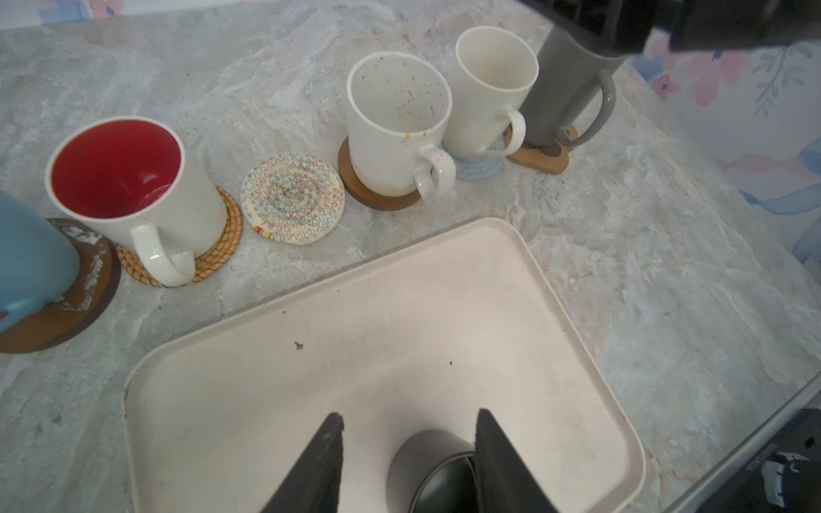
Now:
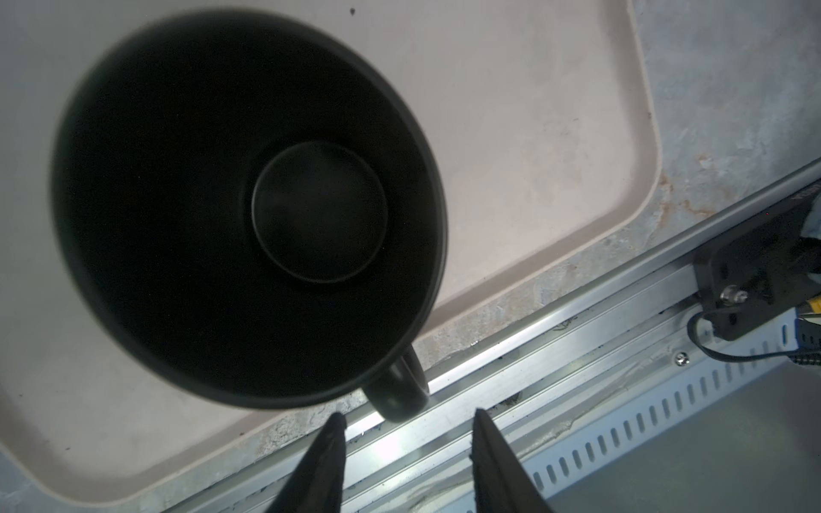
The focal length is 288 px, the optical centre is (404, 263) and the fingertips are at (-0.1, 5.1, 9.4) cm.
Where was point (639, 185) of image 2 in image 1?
[634, 461]
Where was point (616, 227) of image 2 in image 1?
[633, 495]
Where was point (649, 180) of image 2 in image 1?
[640, 457]
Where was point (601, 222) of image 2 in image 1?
[620, 490]
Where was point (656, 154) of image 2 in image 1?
[636, 438]
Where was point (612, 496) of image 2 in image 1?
out of view
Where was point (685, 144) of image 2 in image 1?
[654, 428]
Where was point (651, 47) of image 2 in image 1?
[611, 371]
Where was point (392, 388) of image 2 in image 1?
out of view
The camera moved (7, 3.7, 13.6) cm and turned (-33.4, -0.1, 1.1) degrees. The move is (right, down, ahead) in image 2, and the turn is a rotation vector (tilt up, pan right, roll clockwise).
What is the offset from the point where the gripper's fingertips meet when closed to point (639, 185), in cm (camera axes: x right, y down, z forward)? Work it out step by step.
In image 1: (634, 461)
Lens distortion: small, but non-square pixels can throw off triangulation
Depth ≈ 17.1 cm
Right of the camera ≈ 14.0 cm
Down from the camera ≈ -4.3 cm
From the fingertips = (right, down, depth) − fingertips = (14.0, -4.3, 17.1) − (-0.1, 5.1, 9.4) = (14.1, -9.4, 7.7) cm
Between the fingers? no
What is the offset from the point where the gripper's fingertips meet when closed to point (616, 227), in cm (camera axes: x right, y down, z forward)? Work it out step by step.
In image 1: (633, 495)
Lens distortion: small, but non-square pixels can throw off triangulation
Depth ≈ 16.9 cm
Right of the camera = (x − centre x) × depth / focal length = (616 − 404) × 16.9 / 288 = 12.4 cm
Down from the camera = (y − centre y) × depth / focal length = (227 − 263) × 16.9 / 288 = -2.1 cm
From the fingertips = (right, down, depth) − fingertips = (12.4, -2.1, 16.9) − (-0.1, 5.1, 9.4) = (12.5, -7.2, 7.5) cm
Between the fingers? no
